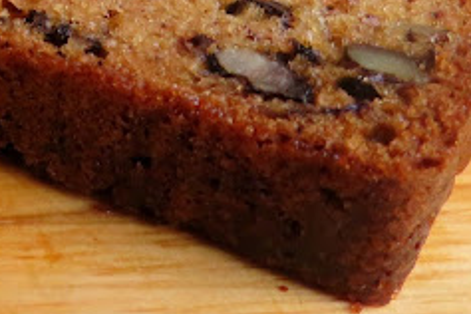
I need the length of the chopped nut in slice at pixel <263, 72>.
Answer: 1.5 cm
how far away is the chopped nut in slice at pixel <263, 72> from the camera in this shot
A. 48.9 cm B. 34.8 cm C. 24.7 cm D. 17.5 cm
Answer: C. 24.7 cm
